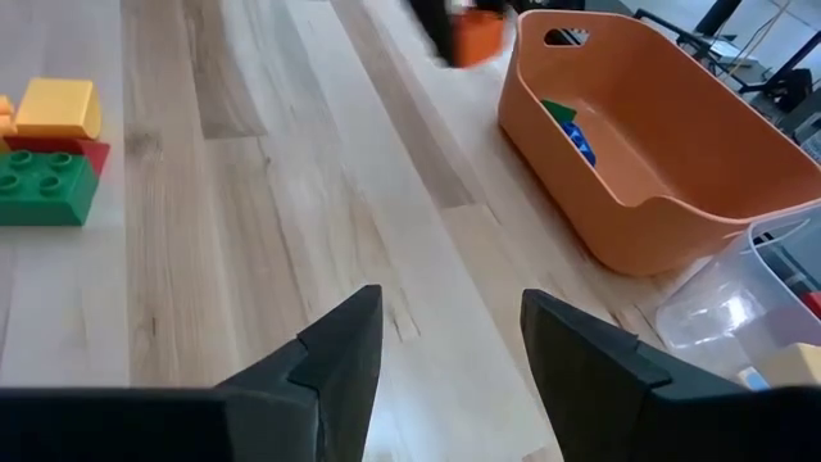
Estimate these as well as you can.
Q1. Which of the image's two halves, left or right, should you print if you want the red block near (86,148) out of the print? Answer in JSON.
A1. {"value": "right"}

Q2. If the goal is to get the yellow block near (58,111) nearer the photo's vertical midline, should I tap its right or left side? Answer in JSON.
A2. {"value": "left"}

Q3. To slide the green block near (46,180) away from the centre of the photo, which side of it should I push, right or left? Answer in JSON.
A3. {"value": "right"}

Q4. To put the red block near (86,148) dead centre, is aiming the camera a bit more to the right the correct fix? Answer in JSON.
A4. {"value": "no"}

